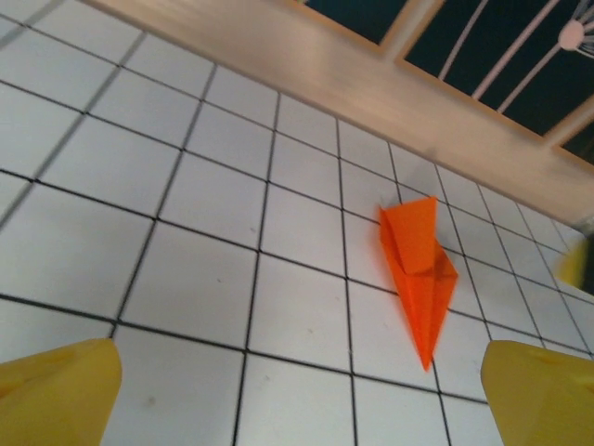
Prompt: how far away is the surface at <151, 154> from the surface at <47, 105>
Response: 10.4 cm

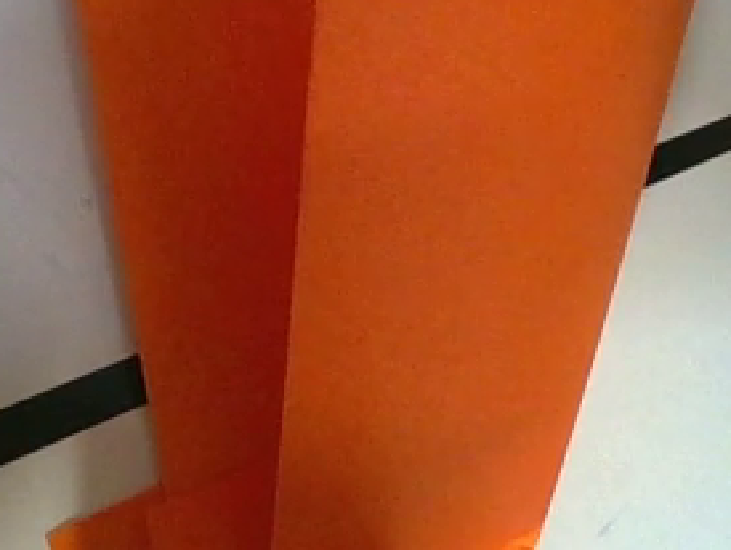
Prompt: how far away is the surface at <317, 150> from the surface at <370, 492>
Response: 3.0 cm

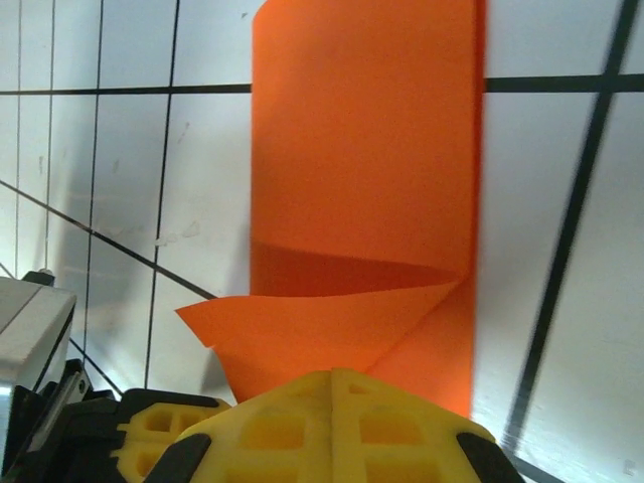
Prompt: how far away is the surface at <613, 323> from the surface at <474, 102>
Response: 6.7 cm

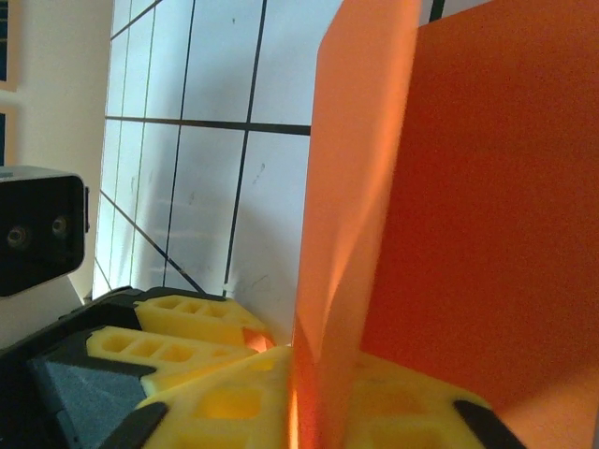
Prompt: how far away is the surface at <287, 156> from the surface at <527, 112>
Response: 9.3 cm

